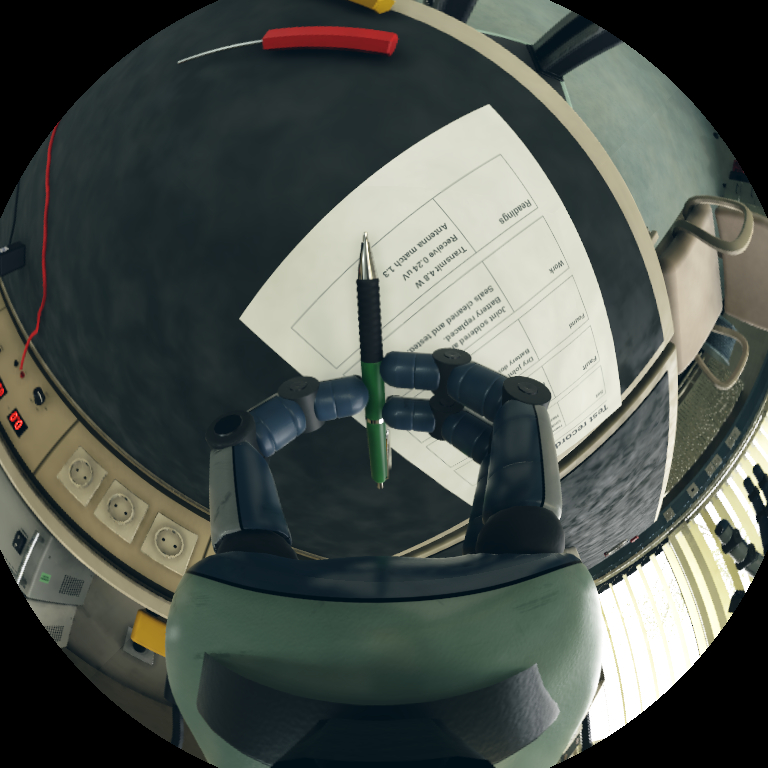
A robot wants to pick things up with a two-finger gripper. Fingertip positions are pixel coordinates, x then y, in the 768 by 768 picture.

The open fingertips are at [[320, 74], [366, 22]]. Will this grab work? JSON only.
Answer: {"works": true}

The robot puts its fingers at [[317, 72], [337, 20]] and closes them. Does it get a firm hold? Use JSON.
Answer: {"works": true}

